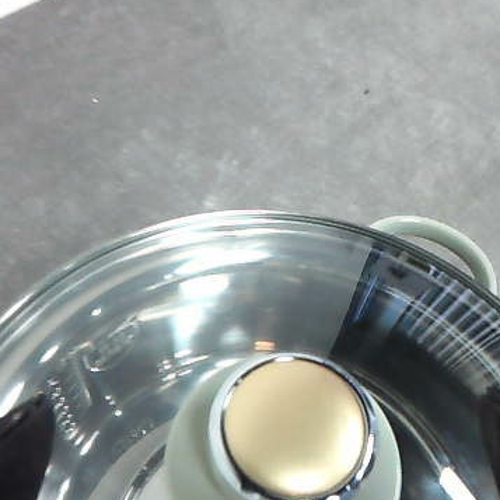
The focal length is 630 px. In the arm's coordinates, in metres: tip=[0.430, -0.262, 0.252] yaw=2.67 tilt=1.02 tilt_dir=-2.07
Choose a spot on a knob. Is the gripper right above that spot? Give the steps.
Knob: at (290, 448)
Spot straight below the gripper: (261, 479)
Offset right in the picture ≈ 0.008 m
Offset up in the picture ≈ 0.007 m
Picture right, in the arm's axes = (cos(yaw), sin(yaw)) = (cos(2.67), sin(2.67)) = (-0.891, 0.454)
Picture up, in the arm's axes = (-sin(yaw), cos(yaw)) = (-0.454, -0.891)
Move = offset right × picture right + offset up × picture up = 0.008 × (-0.891, 0.454) + 0.007 × (-0.454, -0.891) = (-0.010, -0.003) m
Target = tip + move = (0.430, -0.262) + (-0.010, -0.003) = (0.420, -0.265) m
Length of the move = √((-0.010)² + (-0.003)²) = 0.010 m
Lined up (within 0.02 m)? 0.010 < 0.02, so yes
